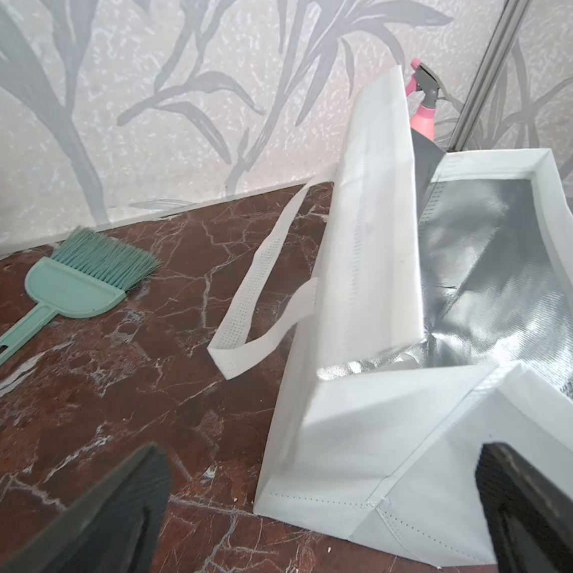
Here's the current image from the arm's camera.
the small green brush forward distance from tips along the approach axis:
304 mm
